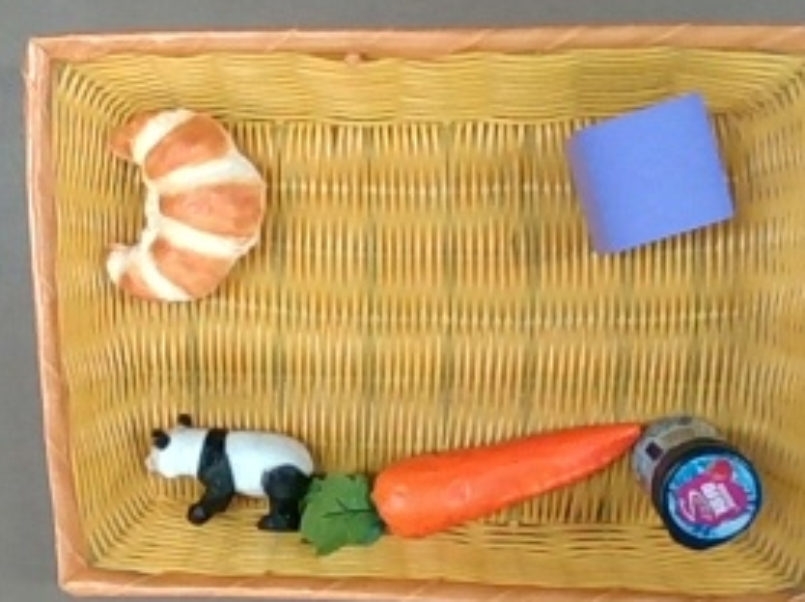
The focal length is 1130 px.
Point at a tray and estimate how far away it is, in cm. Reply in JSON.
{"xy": [421, 305], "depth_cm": 60.7}
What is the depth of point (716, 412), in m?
0.594
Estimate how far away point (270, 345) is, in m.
0.619
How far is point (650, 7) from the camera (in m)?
0.578
